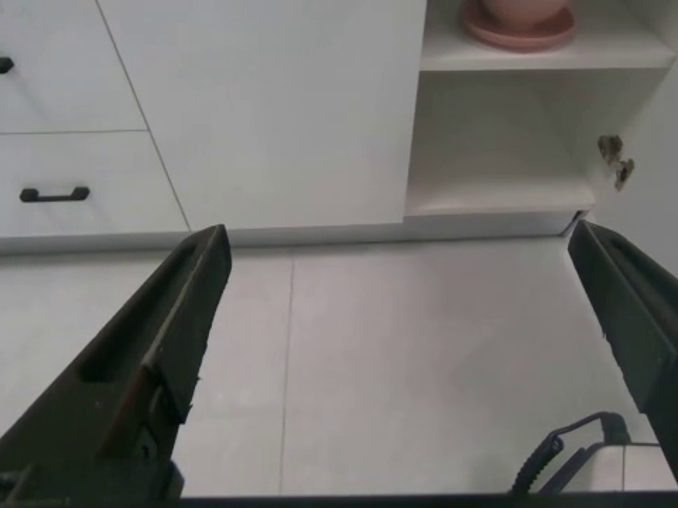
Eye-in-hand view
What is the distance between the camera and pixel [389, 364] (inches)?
31.7 in
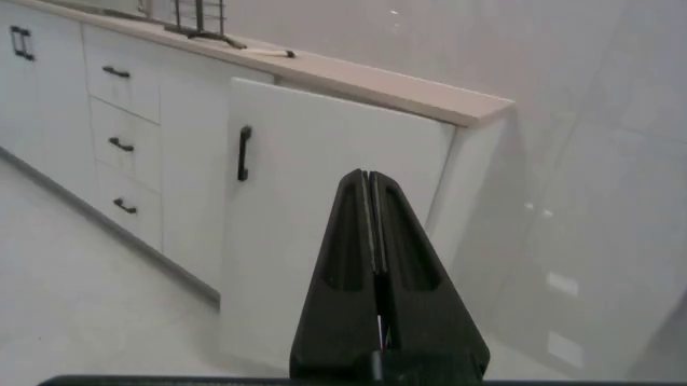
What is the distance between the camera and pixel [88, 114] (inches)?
46.1 in
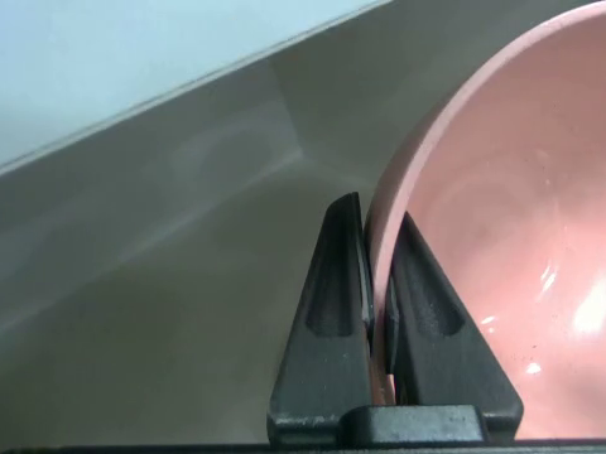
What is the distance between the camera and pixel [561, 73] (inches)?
4.6 in
